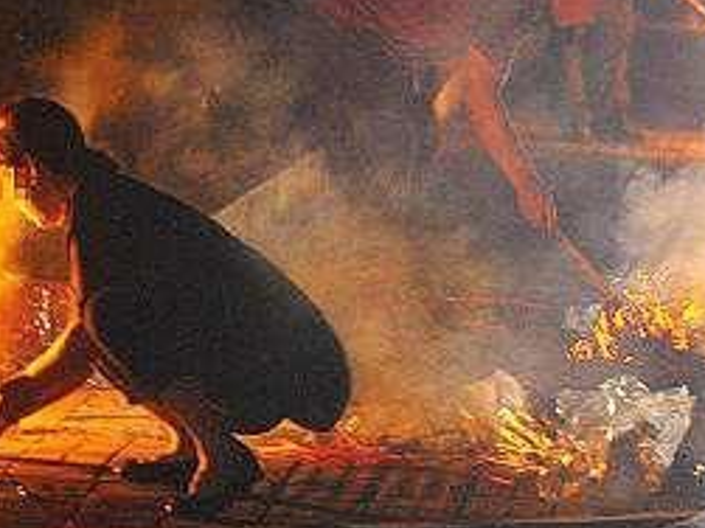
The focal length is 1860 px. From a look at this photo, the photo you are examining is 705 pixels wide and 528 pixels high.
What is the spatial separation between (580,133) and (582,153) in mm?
209

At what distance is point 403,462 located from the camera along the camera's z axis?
1089 centimetres

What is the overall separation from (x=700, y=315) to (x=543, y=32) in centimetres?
229

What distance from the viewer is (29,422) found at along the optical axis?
1122 cm

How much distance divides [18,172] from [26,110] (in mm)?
339

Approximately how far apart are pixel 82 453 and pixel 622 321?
4.13 meters

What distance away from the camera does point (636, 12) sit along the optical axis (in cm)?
1474

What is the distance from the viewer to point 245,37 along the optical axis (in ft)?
40.7

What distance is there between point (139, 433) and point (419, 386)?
79.8 inches

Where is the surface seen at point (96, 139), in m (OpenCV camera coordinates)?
(-1.69, -0.82, 12.21)

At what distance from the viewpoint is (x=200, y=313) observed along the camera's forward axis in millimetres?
9921

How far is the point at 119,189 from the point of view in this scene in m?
9.89

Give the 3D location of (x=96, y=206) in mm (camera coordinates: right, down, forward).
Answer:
(-1351, -304, 9789)

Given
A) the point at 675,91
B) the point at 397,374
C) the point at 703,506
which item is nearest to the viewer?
the point at 703,506

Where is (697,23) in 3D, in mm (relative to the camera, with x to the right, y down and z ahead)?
(2770, -1931, 15133)

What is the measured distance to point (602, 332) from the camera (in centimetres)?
1285

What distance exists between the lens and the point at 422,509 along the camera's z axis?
9.96m

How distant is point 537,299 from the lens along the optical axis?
13.0 m

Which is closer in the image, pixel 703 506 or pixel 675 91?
pixel 703 506

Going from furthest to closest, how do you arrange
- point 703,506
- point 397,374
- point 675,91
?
point 675,91, point 397,374, point 703,506

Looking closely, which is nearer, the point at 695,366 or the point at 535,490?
the point at 535,490

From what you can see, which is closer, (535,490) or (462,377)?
(535,490)

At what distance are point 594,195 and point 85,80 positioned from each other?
372cm
